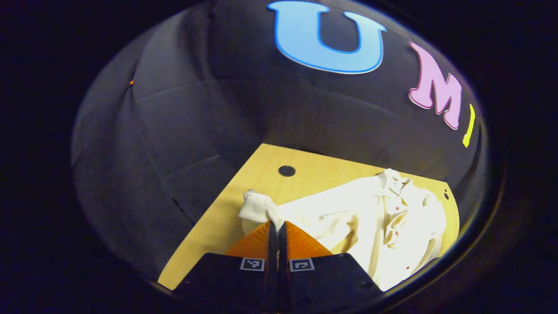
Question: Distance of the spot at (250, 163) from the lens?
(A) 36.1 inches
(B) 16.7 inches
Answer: (B) 16.7 inches

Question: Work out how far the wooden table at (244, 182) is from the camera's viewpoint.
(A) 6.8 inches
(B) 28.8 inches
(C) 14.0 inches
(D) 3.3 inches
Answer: (C) 14.0 inches

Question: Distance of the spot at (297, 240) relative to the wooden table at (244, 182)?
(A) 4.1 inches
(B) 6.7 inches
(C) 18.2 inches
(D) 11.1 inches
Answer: (D) 11.1 inches

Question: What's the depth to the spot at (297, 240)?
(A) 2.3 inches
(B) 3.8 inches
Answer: (B) 3.8 inches

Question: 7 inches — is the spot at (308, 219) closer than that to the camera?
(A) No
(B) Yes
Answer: (A) No

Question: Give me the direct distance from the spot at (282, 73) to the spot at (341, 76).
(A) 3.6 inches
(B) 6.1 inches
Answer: (B) 6.1 inches

